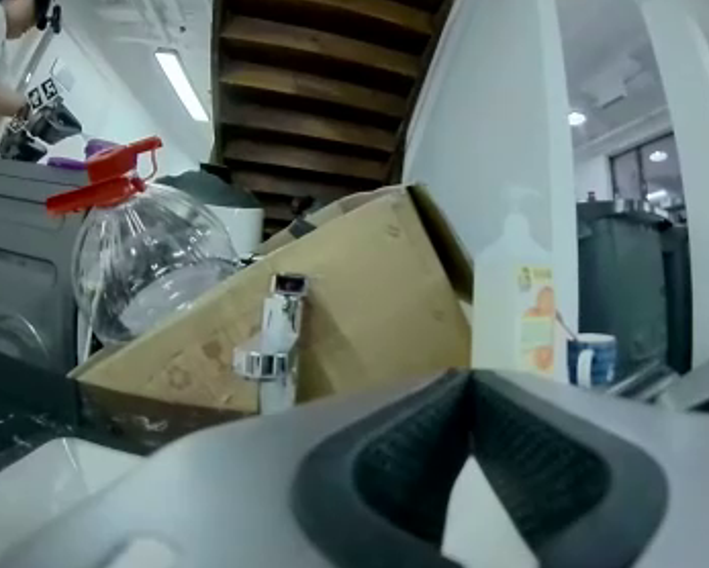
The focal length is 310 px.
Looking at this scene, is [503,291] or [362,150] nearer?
[503,291]

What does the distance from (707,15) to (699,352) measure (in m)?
2.182

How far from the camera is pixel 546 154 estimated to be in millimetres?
697

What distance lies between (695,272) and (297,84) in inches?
93.76

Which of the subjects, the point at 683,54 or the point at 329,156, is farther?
the point at 329,156

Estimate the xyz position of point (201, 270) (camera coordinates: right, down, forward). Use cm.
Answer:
(-22.6, -1.4, 46.9)

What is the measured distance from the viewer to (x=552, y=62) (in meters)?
0.683

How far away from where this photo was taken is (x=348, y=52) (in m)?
1.525

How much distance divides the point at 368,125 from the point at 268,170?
88.9 cm

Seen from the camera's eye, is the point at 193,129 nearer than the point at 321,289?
No

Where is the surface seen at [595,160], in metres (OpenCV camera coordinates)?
(3.827, -1.933, 3.662)

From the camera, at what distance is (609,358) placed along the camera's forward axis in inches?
13.67

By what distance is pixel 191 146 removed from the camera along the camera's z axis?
356.5 centimetres

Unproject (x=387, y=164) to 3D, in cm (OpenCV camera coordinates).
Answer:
(21.8, -90.7, 225.2)

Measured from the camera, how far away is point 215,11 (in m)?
1.318

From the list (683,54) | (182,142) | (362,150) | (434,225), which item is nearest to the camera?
(434,225)

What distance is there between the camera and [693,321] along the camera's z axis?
0.799 metres

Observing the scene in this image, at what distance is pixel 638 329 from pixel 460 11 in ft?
6.925

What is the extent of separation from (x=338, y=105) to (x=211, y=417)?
191.3 centimetres

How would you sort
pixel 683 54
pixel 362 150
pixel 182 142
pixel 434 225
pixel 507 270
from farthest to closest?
1. pixel 182 142
2. pixel 362 150
3. pixel 683 54
4. pixel 434 225
5. pixel 507 270

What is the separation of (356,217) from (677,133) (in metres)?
1.601

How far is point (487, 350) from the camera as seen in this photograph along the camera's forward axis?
343mm

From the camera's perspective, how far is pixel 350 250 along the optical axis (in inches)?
14.87
